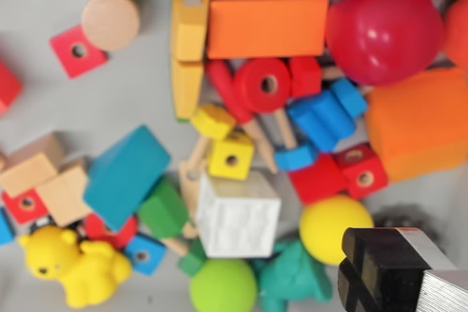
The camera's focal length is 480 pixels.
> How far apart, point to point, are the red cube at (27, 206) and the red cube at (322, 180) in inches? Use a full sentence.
The Euclidean distance from the red cube at (27, 206) to the red cube at (322, 180) measures 10.3 inches.
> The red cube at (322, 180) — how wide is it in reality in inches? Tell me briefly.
The red cube at (322, 180) measures 1.1 inches across.
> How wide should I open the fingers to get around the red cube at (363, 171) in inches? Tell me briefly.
The red cube at (363, 171) measures 1.3 inches across.
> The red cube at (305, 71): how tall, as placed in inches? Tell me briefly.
The red cube at (305, 71) rises 1.2 inches from the table.
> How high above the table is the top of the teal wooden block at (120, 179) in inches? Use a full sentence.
Measured up from the table, the highest point of the teal wooden block at (120, 179) is at 2.3 inches.
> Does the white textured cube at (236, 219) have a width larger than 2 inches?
yes
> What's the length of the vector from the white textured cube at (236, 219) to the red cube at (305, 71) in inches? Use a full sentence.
Going straight from the white textured cube at (236, 219) to the red cube at (305, 71) covers 5.1 inches.
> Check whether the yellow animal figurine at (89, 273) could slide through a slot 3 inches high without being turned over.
yes
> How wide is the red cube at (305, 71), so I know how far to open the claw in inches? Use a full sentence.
The width across the red cube at (305, 71) works out to 0.9 inches.
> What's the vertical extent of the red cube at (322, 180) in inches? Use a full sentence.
As it sits, the red cube at (322, 180) is 1.5 inches tall.
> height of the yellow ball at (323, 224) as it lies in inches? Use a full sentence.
As it sits, the yellow ball at (323, 224) is 2.2 inches tall.
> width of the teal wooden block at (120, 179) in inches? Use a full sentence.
For the teal wooden block at (120, 179), the width is 2.1 inches.
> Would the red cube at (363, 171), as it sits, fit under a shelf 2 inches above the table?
yes
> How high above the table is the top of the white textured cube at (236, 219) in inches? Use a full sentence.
The top of the white textured cube at (236, 219) is 2.3 inches above the table.
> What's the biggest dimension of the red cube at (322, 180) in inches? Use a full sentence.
A ruler laid along the red cube at (322, 180) would read about 1.6 inches.
